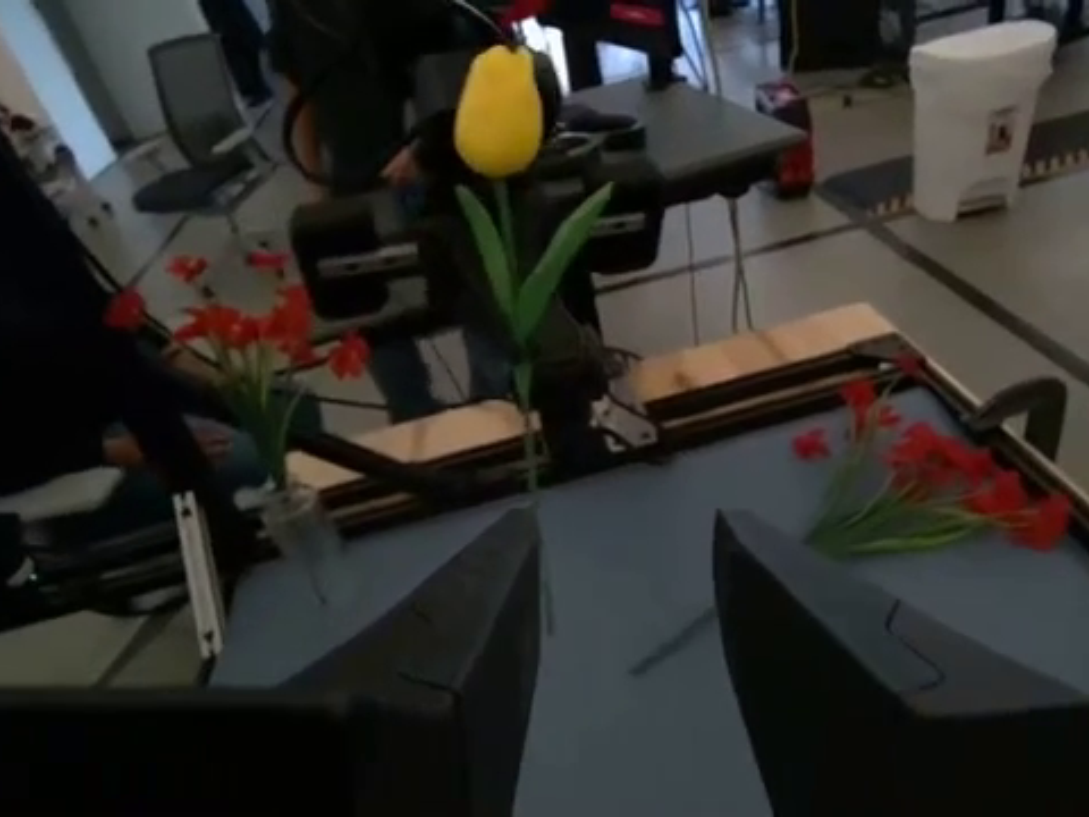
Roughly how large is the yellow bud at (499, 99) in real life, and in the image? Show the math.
True span: about 5.2 cm
Edges: (499, 46), (499, 178)
Apparent span = 178 - 46 = 132 px
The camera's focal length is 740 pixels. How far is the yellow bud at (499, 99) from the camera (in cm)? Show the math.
Depth = focal length * true span / apparent span = 740 * 5.2 / 132 = 29.2 cm
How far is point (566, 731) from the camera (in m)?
0.539
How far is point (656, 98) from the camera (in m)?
1.330
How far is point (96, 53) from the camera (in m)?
4.548
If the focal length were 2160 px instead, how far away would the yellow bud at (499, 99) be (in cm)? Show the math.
Depth = focal length * true span / apparent span = 2160 * 5.2 / 132 = 85.1 cm
